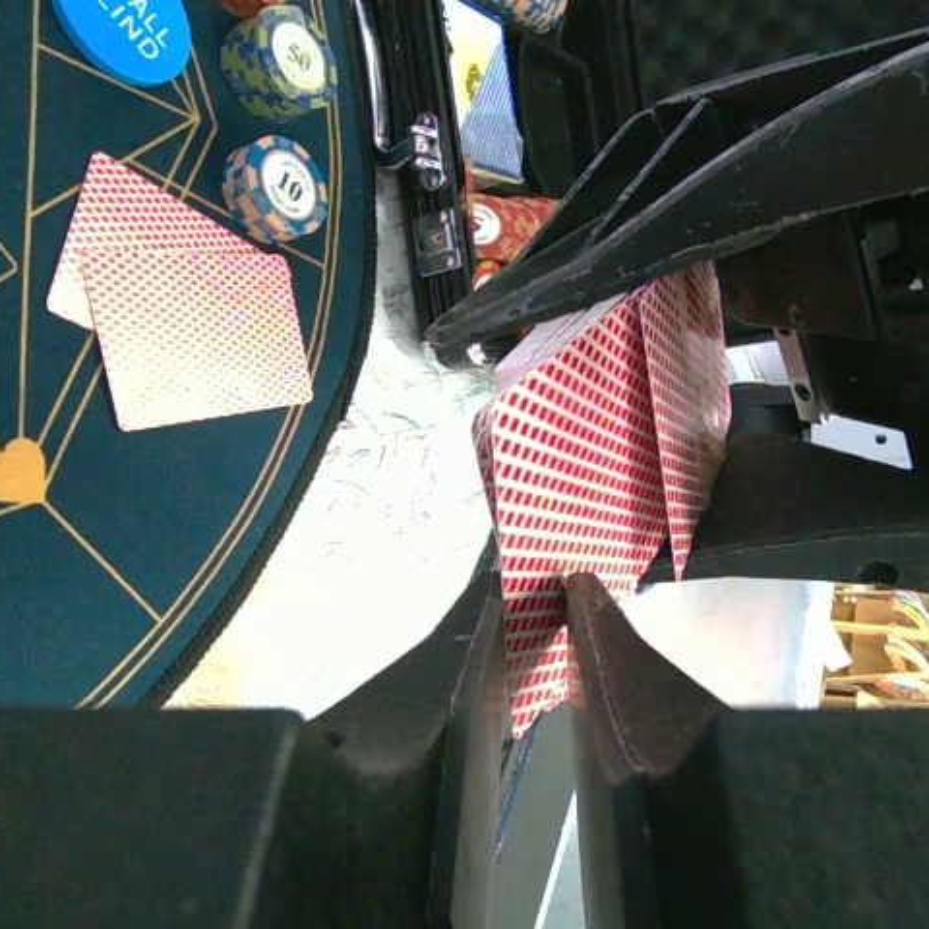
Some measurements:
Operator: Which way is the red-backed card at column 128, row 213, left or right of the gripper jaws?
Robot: left
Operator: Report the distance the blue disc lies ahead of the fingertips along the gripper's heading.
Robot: 22.9 cm
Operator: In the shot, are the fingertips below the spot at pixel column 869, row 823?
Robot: no
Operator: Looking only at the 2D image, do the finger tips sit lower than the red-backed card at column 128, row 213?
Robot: yes
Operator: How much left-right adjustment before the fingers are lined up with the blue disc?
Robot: left by 14.9 cm
